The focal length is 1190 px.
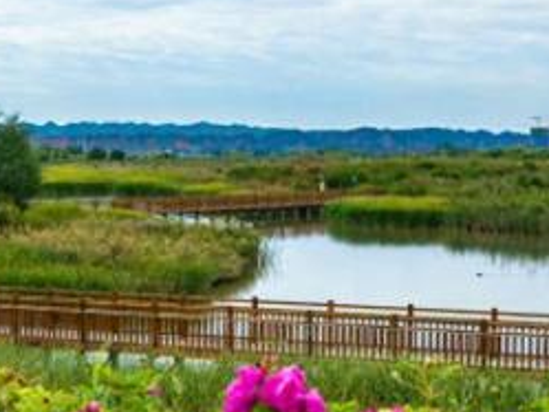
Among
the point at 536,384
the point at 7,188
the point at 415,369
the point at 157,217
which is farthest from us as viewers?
the point at 157,217

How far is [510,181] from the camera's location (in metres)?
78.2

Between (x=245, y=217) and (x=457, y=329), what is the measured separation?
5302 cm

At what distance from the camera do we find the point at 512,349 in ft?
62.0

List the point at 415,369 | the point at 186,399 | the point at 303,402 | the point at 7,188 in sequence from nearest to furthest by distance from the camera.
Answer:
the point at 303,402 < the point at 415,369 < the point at 186,399 < the point at 7,188

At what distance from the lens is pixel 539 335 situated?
18.7m

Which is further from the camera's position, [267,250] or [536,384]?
[267,250]

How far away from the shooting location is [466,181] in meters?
81.4

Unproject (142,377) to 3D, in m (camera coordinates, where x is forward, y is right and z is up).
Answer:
(6.15, -0.69, -0.90)

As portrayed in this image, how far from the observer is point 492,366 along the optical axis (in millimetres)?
18374

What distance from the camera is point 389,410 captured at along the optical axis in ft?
16.4

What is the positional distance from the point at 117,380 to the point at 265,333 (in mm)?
13941

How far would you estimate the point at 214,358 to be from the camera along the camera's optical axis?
1957cm

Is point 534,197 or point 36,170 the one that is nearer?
point 36,170

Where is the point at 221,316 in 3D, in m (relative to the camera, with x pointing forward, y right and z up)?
(20.69, -0.93, -1.92)

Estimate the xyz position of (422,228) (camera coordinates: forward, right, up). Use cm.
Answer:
(6386, 772, -117)

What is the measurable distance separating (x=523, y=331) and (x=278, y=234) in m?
43.5

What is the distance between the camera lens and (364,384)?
50.4 feet

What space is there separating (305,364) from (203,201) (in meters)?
49.0

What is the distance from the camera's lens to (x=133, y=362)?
818 inches

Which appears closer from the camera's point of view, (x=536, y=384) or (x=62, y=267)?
(x=536, y=384)

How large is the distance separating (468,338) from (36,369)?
7.11m

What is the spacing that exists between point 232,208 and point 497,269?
2490 cm
